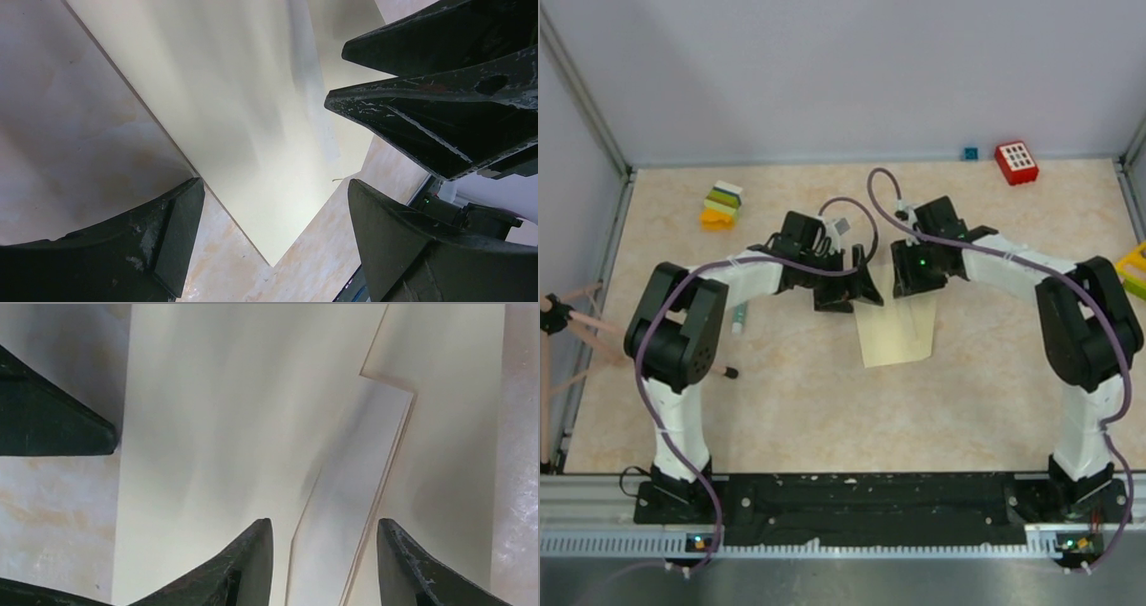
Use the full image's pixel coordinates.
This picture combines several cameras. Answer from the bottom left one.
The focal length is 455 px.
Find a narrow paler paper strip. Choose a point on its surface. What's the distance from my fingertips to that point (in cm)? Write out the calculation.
Where the fingertips would meet: at (324, 526), depth ~ 14.9 cm
Narrow paler paper strip: at (345, 525), depth ~ 17.3 cm
Forward = object depth - fingertip depth = 17.3 - 14.9 = 2.4 cm
Right of the fingertips ~ 0.7 cm
Down from the fingertips ~ 0.3 cm
Distance = sqrt(forward**2 + right**2 + down**2) = sqrt(2.4**2 + 0.7**2 + 0.3**2) = 2.5 cm
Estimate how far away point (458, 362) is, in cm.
14.4
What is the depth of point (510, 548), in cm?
15.9
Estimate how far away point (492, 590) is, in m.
0.17
